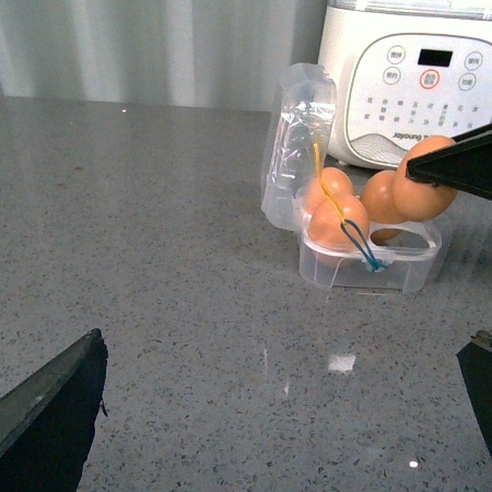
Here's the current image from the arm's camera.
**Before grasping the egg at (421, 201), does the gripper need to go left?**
No

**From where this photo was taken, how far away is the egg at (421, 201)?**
29.4 cm

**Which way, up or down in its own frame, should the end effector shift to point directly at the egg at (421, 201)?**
Down

